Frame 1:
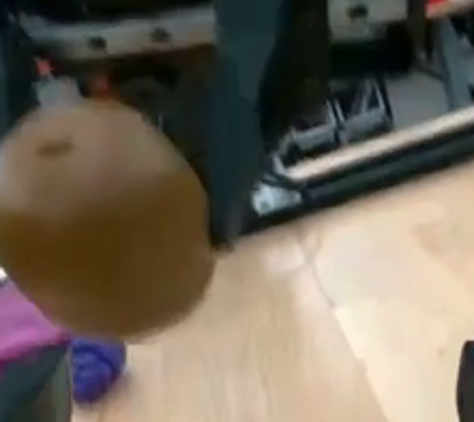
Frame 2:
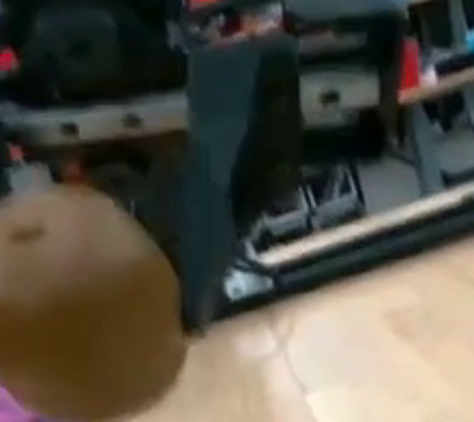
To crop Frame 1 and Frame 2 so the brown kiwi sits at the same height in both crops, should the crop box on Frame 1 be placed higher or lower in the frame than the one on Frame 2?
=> higher
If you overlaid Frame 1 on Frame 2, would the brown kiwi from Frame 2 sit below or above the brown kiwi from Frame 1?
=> below
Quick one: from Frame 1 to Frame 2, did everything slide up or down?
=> down
